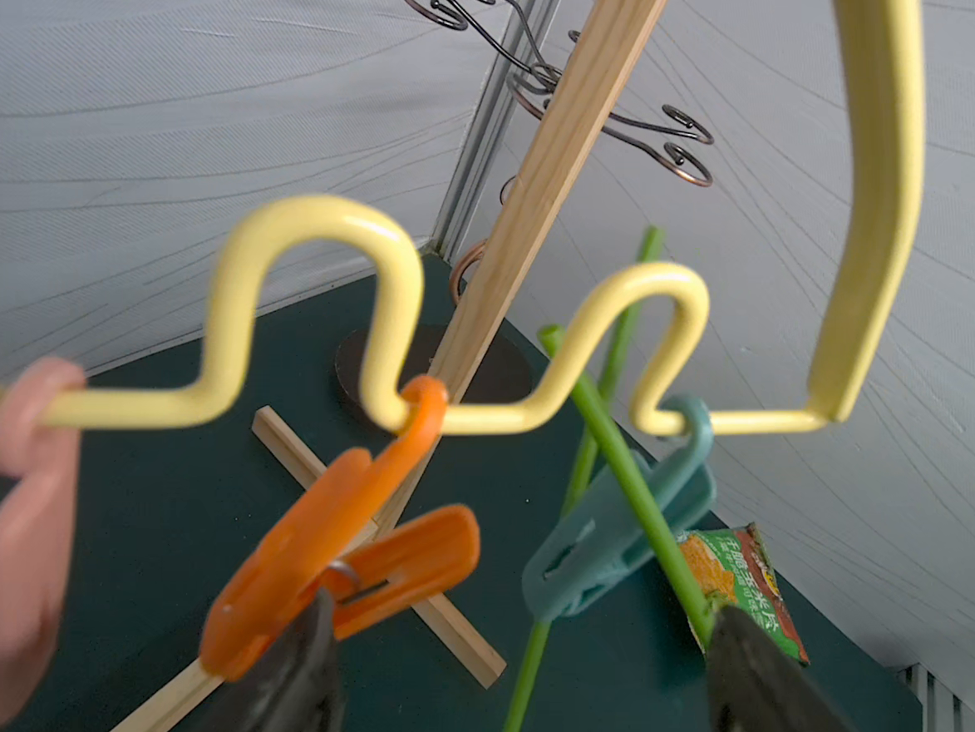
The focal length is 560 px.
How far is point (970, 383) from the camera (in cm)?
49.6
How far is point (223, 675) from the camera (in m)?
0.107
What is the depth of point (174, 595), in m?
0.366
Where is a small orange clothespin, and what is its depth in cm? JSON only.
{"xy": [421, 559], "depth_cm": 10.7}
